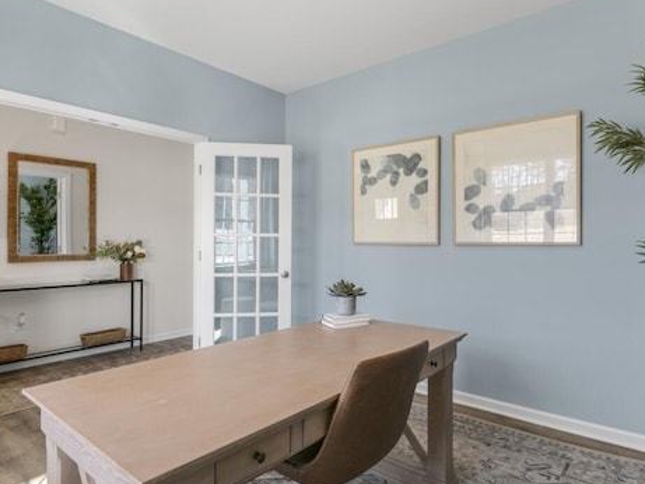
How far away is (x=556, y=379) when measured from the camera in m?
2.57

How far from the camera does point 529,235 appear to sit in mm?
2643

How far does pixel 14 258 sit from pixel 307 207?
274 centimetres

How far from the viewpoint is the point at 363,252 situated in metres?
3.60

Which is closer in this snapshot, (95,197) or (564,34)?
(564,34)

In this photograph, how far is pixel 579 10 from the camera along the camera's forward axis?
2471mm

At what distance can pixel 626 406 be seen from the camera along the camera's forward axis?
2.32 meters

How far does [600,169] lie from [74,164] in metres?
4.61

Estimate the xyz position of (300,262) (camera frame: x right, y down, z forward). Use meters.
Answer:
(-0.21, 0.19, 4.08)

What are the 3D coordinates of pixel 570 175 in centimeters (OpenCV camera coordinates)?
(151, -40, 248)

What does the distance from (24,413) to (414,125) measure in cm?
347

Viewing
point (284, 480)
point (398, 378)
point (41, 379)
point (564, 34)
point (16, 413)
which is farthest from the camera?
point (41, 379)

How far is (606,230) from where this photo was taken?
2.37 metres

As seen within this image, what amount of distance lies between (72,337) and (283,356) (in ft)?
12.3

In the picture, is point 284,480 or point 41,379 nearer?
point 284,480

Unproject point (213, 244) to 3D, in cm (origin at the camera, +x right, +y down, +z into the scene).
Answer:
(-91, 2, 361)

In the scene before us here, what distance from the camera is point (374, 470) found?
2.10 metres

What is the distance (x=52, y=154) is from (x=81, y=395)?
12.5 ft

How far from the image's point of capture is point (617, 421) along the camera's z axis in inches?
92.5

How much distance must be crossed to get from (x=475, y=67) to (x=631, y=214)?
1417 millimetres

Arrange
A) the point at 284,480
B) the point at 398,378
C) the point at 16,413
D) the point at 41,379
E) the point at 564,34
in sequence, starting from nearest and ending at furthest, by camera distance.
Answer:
the point at 398,378
the point at 284,480
the point at 564,34
the point at 16,413
the point at 41,379

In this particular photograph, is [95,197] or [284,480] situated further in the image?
[95,197]

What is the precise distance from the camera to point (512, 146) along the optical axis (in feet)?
8.91
